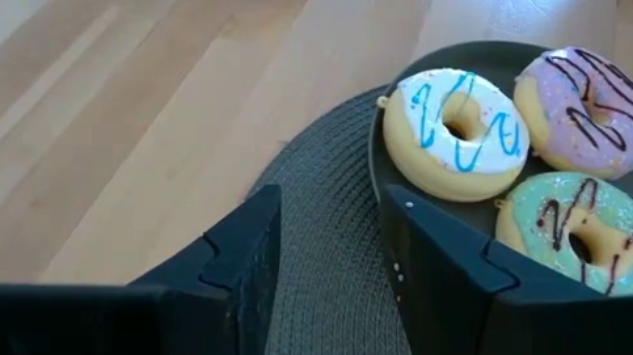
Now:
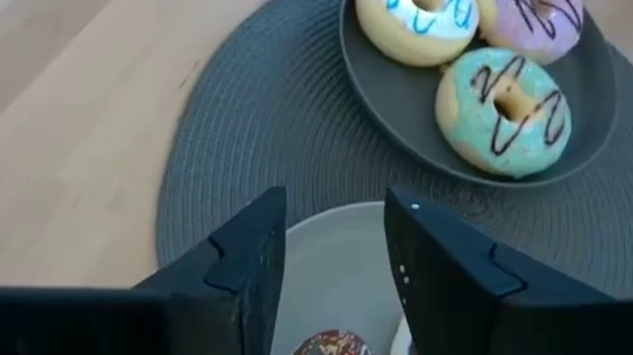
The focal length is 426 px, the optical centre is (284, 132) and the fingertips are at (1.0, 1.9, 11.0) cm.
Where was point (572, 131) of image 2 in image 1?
out of view
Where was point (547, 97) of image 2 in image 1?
out of view
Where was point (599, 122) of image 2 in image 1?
out of view
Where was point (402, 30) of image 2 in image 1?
[444, 170]
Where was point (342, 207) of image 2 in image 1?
out of view
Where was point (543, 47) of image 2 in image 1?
[614, 163]
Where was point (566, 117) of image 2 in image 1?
out of view
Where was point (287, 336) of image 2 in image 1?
out of view
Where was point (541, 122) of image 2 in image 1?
out of view
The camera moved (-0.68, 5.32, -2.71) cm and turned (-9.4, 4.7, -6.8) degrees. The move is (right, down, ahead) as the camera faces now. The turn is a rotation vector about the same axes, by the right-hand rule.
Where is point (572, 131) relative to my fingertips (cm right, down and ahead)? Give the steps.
Match in image 1: out of view, so can't triangulate
Depth by eye ≈ 28.2 cm
Right of the camera ≈ 19.3 cm
Down from the camera ≈ -0.1 cm
From the fingertips = (right, down, depth) - fingertips = (19.3, -0.1, 28.2) - (1.0, 1.9, 11.0) = (18.3, -2.0, 17.2) cm
Between the fingers? no
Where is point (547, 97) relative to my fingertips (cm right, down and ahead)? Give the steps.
Match in image 1: out of view, so can't triangulate
Depth by eye ≈ 25.8 cm
Right of the camera ≈ 16.1 cm
Down from the camera ≈ -2.2 cm
From the fingertips = (right, down, depth) - fingertips = (16.1, -2.2, 25.8) - (1.0, 1.9, 11.0) = (15.1, -4.1, 14.8) cm
Between the fingers? no
